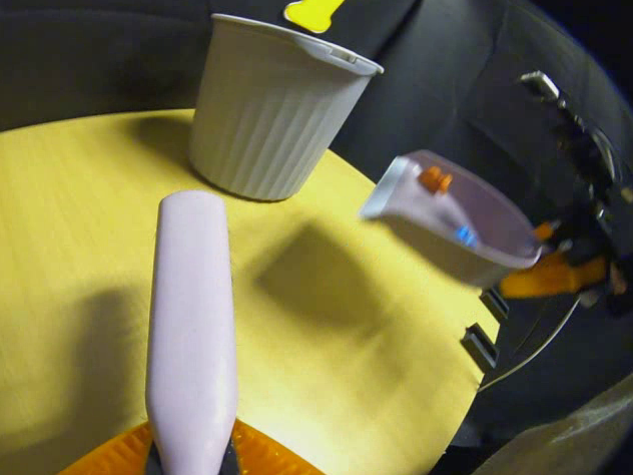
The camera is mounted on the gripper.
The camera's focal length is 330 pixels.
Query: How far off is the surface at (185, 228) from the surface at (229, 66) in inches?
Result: 10.1in
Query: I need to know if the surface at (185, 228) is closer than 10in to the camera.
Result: Yes
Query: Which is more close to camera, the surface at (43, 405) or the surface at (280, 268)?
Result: The surface at (43, 405)
